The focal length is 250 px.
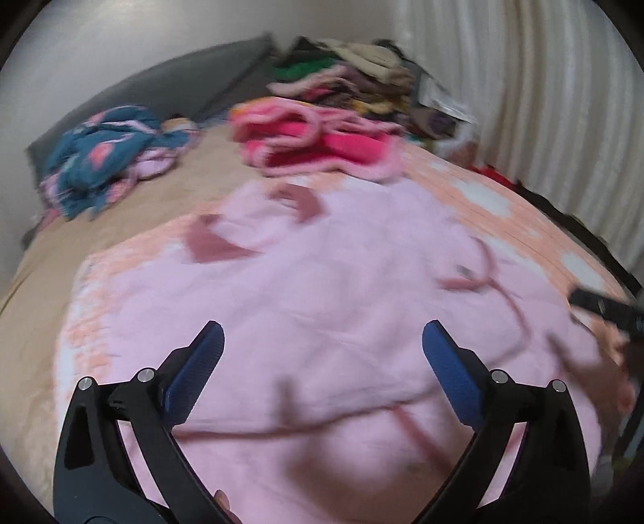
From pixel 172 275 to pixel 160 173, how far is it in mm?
729

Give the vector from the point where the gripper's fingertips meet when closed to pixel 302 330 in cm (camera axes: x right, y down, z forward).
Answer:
(-1.7, 3.1, 8.6)

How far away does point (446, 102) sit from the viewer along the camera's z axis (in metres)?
1.345

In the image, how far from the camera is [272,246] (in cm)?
30.5

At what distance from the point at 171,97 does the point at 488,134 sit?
209.6 centimetres

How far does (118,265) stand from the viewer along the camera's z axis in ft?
1.288

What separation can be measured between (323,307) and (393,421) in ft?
0.398

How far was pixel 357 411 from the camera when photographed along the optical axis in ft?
0.577

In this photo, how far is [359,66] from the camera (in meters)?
1.243

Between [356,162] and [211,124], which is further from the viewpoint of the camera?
[211,124]

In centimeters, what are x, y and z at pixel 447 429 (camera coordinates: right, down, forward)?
(10.3, 14.1, 14.7)

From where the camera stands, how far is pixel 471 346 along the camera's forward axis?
0.656ft

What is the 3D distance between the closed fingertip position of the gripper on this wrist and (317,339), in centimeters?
9.0

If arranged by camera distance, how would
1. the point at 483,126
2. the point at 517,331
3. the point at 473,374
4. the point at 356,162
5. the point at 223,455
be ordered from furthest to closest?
1. the point at 483,126
2. the point at 356,162
3. the point at 517,331
4. the point at 223,455
5. the point at 473,374

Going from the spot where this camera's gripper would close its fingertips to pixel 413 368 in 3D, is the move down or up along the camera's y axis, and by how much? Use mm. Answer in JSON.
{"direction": "down", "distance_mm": 63}

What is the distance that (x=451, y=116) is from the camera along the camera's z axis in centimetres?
122.2

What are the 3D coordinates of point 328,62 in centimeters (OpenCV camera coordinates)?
(4.1, -130.1, 128.8)

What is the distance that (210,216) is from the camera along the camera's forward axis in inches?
16.29

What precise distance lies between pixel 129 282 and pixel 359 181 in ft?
1.704

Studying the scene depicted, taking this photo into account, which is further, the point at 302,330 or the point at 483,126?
the point at 483,126

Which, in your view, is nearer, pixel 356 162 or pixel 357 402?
pixel 357 402

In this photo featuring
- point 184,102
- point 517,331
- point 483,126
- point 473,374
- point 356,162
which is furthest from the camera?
point 184,102

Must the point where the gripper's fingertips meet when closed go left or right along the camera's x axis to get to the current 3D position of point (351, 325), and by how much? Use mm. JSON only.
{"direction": "right", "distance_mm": 27}

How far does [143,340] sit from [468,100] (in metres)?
1.974

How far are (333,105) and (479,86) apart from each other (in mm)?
982

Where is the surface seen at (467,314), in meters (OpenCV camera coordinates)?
(0.156, 0.062, 0.228)

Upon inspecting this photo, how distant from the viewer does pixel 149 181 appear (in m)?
0.754
